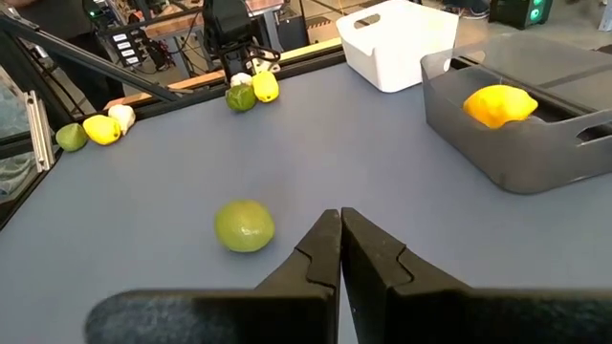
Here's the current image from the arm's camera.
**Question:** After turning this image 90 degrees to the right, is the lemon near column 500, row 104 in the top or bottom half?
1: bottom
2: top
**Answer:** 1

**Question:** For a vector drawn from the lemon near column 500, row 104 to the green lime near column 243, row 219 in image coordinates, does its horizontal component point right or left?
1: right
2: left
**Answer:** 2

